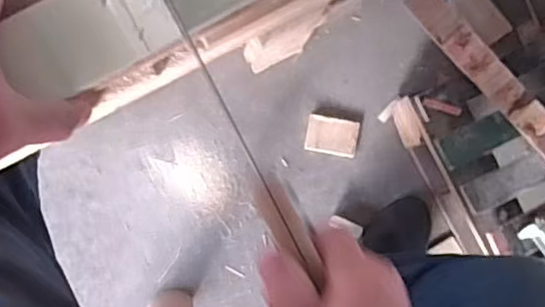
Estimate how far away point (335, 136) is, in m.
1.02
